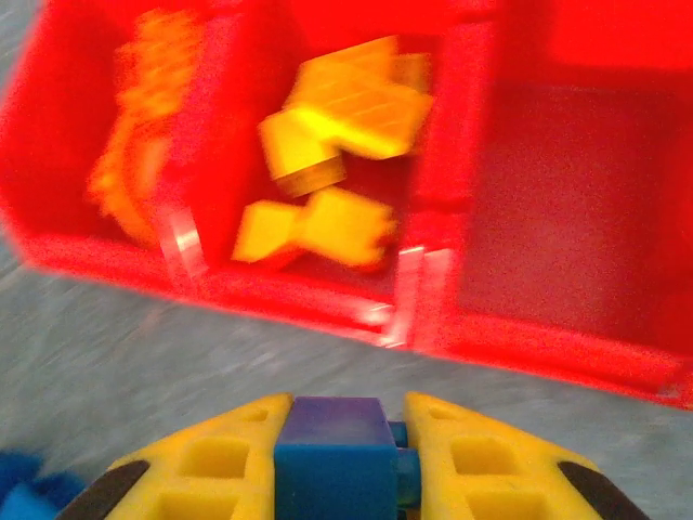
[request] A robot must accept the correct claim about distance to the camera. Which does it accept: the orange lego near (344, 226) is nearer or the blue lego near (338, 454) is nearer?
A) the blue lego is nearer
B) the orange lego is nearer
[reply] A)
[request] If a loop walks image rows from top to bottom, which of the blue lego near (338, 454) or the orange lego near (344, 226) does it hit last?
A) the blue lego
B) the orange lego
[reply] A)
